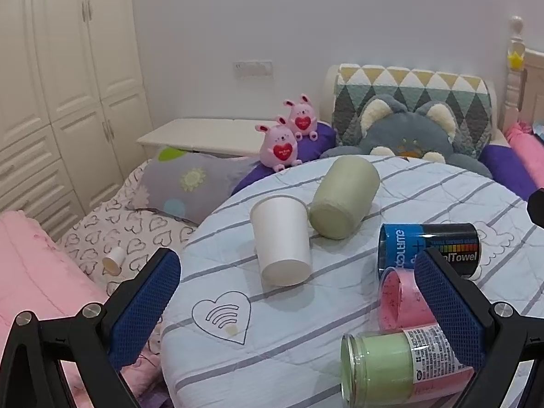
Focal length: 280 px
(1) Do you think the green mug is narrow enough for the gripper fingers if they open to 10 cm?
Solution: Yes
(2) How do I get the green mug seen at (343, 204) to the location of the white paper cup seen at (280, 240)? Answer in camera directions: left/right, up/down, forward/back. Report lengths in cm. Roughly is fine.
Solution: 7 cm to the left / 3 cm down / 5 cm back
